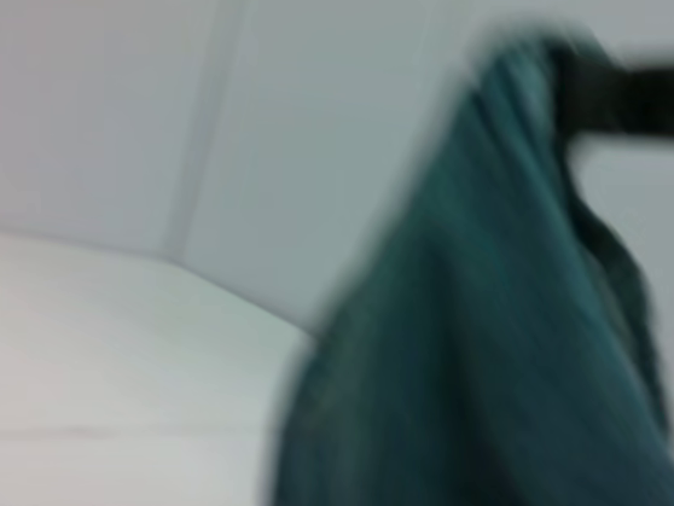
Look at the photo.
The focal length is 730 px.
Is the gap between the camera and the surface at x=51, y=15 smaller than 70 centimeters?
No.
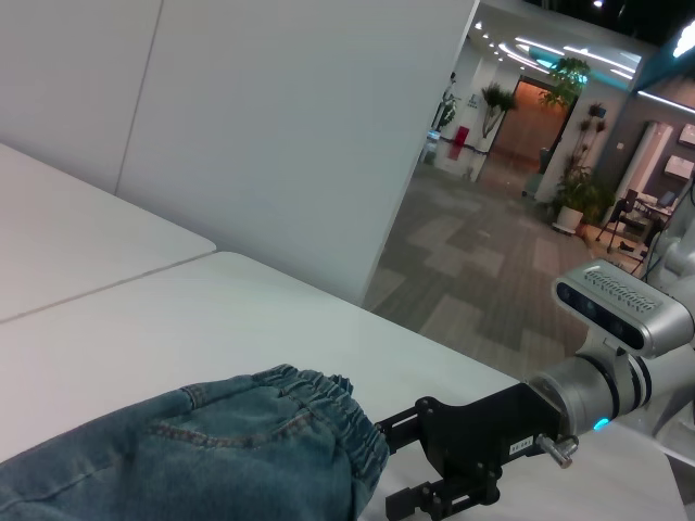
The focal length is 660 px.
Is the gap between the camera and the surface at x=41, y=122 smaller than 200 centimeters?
Yes.
